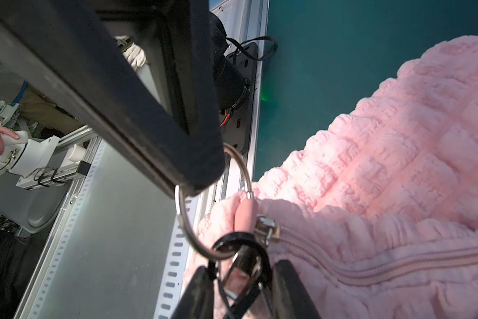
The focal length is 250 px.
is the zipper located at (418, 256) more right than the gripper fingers yes
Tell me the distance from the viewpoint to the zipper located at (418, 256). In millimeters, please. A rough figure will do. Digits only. 128
